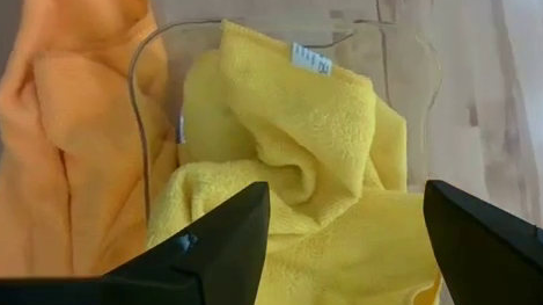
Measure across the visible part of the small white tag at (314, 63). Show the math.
Physical size ≈ 2.4 cm
Endpoints: (291, 52), (331, 71)
Size in the image = √((331 − 291)² + (71 − 52)²) = 44 px
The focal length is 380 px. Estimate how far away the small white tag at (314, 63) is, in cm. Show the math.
Distance = focal length × physical size ÷ size in the image = 380 × 2.4 ÷ 44 = 20.7 cm
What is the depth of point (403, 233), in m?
0.221
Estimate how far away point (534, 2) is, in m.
0.371
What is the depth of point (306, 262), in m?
0.219
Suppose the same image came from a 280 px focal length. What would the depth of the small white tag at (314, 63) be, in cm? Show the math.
Distance = focal length × physical size ÷ size in the image = 280 × 2.4 ÷ 44 = 15.3 cm
